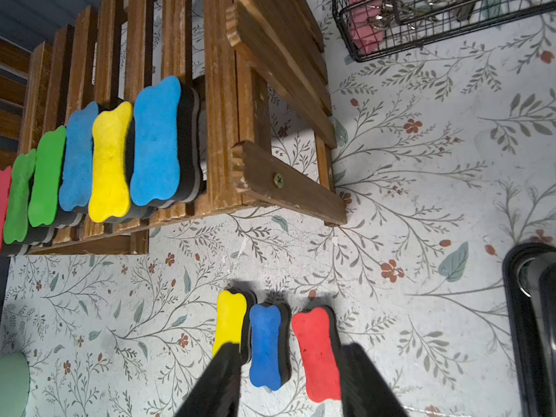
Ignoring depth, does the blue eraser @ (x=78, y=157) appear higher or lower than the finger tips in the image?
higher
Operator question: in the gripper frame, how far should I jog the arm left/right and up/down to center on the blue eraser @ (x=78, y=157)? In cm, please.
15.3 centimeters left, 2.5 centimeters up
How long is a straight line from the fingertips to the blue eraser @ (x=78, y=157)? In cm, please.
19.9 centimeters
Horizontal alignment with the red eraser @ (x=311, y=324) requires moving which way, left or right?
right
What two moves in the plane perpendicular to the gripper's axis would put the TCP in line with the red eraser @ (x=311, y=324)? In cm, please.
1.6 centimeters right, 12.3 centimeters down
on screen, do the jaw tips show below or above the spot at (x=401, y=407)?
above
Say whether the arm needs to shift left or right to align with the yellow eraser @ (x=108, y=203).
left
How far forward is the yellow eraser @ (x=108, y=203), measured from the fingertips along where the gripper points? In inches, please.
3.5 inches
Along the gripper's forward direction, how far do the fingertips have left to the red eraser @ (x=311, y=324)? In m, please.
0.118 meters
